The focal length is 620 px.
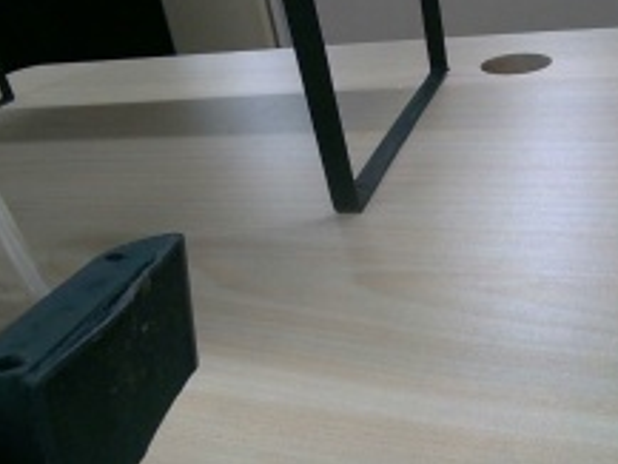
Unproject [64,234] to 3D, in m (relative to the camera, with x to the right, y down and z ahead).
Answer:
(-0.146, 0.001, 0.400)

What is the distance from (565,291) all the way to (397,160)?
0.175 metres

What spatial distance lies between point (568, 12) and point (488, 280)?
1.265m

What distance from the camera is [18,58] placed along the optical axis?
47.33 inches

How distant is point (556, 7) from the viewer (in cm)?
131.4

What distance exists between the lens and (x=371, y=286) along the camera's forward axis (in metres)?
0.282

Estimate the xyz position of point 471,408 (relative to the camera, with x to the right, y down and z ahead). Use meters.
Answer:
(0.056, 0.060, 0.207)

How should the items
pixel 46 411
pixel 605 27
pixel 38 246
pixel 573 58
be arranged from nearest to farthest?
1. pixel 46 411
2. pixel 38 246
3. pixel 573 58
4. pixel 605 27

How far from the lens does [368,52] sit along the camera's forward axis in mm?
626

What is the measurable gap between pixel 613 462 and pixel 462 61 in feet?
1.480

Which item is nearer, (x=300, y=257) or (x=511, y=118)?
(x=300, y=257)

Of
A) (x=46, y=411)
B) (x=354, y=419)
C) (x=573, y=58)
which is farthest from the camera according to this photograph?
(x=573, y=58)

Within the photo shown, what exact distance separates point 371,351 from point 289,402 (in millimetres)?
38

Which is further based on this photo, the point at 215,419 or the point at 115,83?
the point at 115,83

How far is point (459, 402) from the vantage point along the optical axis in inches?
8.25

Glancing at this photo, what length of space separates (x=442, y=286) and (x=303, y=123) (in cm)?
25.8

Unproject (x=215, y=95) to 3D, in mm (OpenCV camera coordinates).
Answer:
(-87, -131, 609)

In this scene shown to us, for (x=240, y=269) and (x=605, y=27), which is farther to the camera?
(x=605, y=27)

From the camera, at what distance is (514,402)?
20.4cm

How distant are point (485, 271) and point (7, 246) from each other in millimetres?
186

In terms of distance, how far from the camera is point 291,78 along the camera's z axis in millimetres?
616

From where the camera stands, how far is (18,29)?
3.948ft

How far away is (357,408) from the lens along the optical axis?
0.219 m
